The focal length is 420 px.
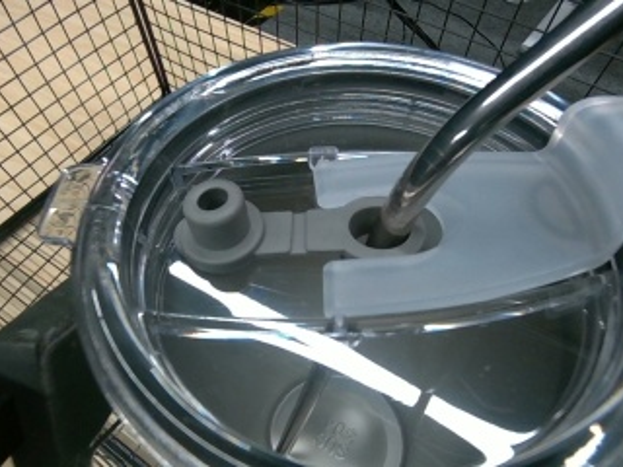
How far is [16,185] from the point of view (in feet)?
0.97

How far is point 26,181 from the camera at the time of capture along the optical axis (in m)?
0.30

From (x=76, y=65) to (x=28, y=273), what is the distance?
205 millimetres

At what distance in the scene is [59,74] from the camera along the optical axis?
33.8 cm

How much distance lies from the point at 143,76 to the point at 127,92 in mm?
22

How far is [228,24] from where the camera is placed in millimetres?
404

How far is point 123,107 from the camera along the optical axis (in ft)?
1.11

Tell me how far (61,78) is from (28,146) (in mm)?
79

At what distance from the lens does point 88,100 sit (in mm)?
337

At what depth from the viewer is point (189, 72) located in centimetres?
36.4

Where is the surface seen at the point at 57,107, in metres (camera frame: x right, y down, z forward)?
(-0.204, -0.101, 0.339)

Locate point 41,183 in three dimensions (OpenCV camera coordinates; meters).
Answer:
(-0.189, -0.035, 0.296)

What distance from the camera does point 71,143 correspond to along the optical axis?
31.8 centimetres

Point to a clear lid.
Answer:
[224, 322]

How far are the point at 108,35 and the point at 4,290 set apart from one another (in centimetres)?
24.3

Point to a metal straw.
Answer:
[487, 107]
